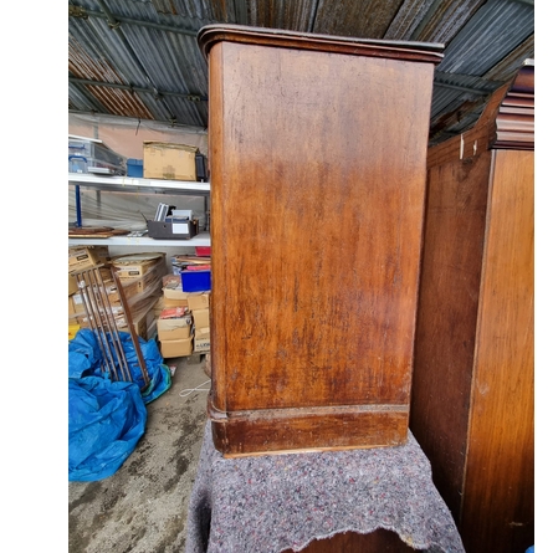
Prompt: How much is the width of the bundle of poles?
Response: Close to 0.29 metres.

Prompt: What is the longest dimension of the cardboard carton on shelf at (169, 160)?
Response: That's around 0.36 metres.

Prompt: Between the cardboard carton on shelf at (169, 160) and the mahogany chest of drawers at (313, 237), how far is it?
Response: Around 1.70 metres.

